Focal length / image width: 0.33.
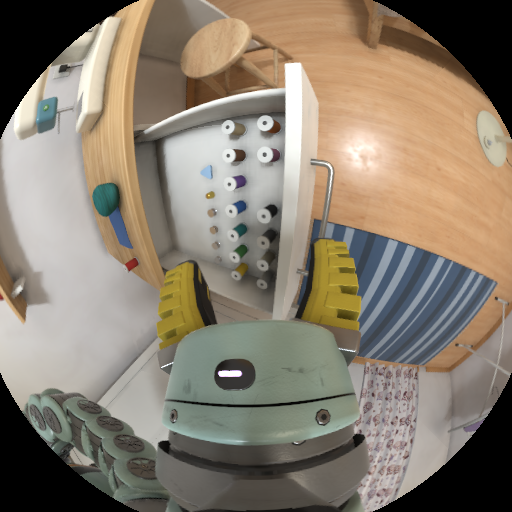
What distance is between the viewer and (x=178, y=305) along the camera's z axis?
3.06 inches

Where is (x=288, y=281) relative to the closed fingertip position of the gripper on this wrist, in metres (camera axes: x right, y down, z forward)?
(0.050, 0.027, 0.136)

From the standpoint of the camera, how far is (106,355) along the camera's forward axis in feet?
2.020

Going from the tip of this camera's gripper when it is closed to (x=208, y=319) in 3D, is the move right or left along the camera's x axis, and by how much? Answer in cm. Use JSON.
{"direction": "left", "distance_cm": 2.2}

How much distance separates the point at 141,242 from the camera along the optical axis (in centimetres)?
34.0

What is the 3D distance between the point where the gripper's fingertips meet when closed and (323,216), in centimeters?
18.0

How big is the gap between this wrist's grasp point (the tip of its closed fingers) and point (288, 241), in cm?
10.7

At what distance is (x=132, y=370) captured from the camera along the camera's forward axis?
2.196ft

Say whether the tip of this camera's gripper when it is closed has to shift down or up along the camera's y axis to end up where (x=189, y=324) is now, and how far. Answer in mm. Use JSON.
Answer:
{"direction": "down", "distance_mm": 19}

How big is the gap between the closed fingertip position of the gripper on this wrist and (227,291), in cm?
30.4

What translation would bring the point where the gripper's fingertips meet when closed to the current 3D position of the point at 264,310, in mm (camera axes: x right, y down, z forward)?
(19, 108, 241)

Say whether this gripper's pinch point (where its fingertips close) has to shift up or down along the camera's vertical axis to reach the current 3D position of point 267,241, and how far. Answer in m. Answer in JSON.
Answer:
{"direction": "up", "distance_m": 0.039}

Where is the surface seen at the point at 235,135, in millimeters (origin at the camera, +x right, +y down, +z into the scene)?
(-41, -242, 280)

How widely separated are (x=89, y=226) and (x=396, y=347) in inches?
90.22

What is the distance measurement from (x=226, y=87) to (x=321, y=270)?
94.3 centimetres

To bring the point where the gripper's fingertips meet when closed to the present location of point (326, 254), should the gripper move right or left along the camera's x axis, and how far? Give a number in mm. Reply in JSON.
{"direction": "right", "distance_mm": 41}

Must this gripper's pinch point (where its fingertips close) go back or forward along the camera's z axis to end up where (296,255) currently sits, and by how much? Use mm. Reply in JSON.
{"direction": "forward", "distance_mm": 146}

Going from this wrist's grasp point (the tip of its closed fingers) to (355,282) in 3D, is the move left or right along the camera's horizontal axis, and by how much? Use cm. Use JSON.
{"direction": "right", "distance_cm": 4.6}

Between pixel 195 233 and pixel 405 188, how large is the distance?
94.6 cm

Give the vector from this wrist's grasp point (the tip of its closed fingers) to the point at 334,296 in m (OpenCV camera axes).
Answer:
(0.033, 0.005, -0.052)
